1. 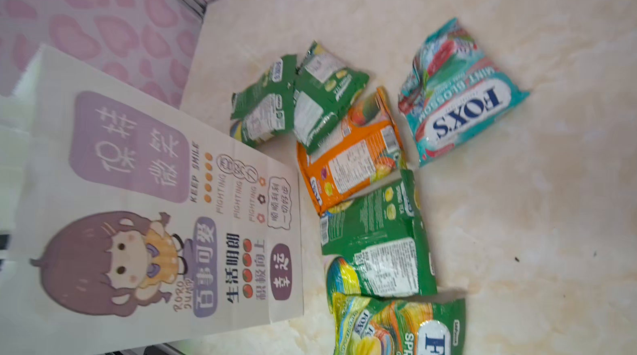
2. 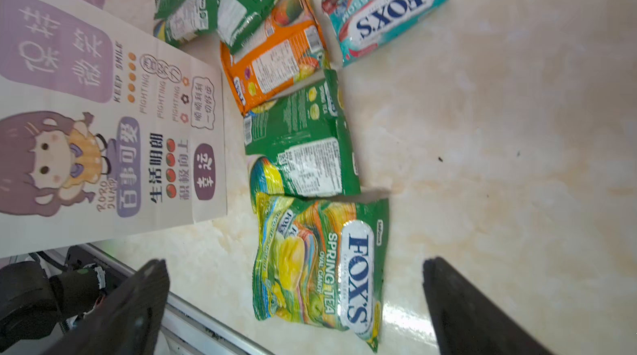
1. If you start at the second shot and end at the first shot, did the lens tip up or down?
Up
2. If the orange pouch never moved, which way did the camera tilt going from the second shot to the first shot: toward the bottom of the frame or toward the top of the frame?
Toward the top of the frame
